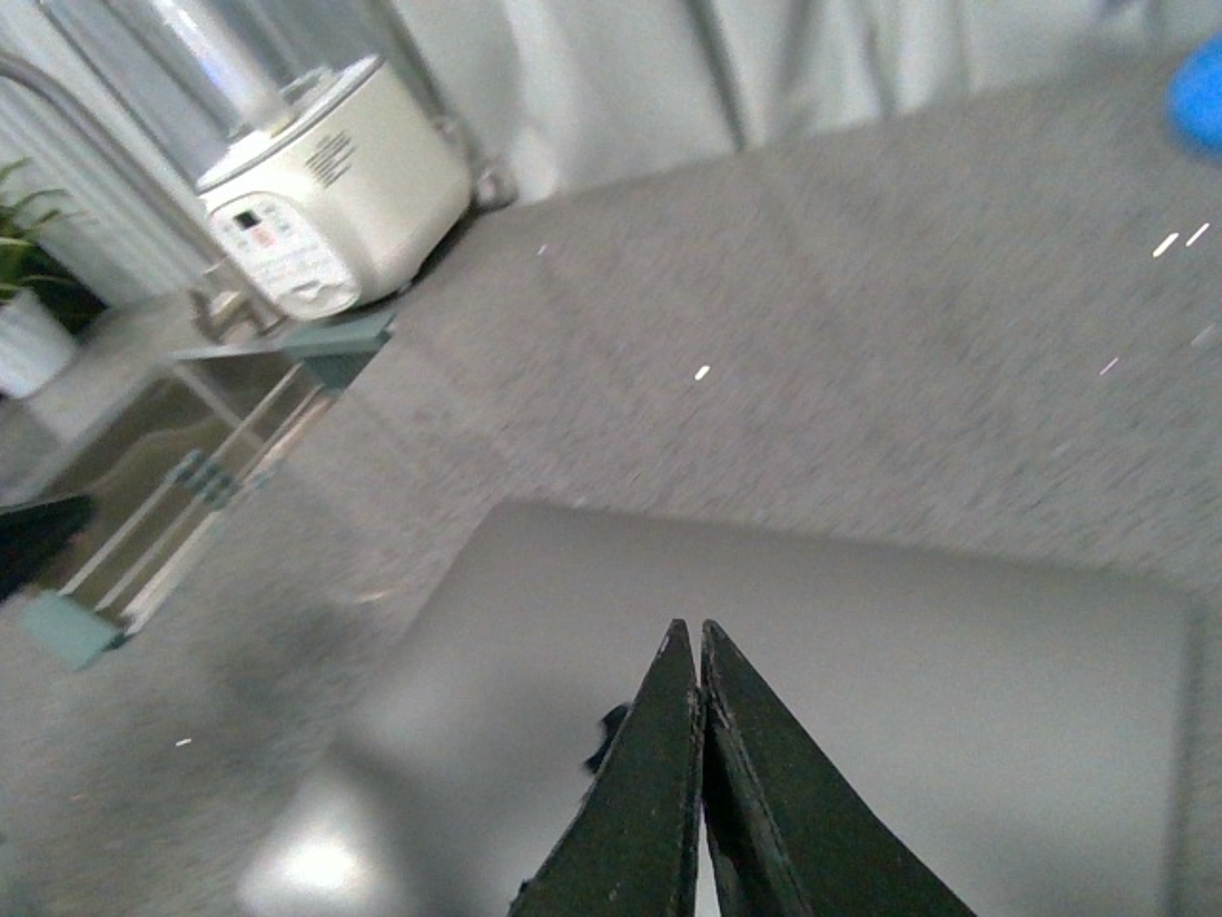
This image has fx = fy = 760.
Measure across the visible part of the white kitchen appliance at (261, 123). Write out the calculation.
Actual size: about 23.1 cm
Edge pixels: (188, 176), (377, 40)
Size in pixels = sqrt((377 - 188)^2 + (176 - 40)^2) = 233 px
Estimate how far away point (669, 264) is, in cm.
54.2
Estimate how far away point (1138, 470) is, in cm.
26.7
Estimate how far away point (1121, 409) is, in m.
0.287
